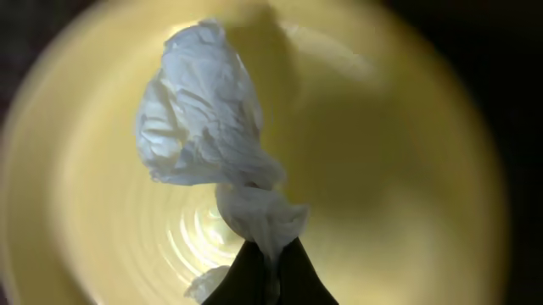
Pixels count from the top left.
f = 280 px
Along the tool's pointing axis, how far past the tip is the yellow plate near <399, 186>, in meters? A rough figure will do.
0.03 meters
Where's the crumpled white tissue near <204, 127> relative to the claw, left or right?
left
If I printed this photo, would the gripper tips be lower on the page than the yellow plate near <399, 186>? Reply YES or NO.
YES
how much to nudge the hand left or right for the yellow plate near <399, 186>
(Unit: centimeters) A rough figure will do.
right: 5 centimeters
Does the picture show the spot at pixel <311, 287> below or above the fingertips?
below
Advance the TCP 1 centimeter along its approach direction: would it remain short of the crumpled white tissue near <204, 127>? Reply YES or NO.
YES
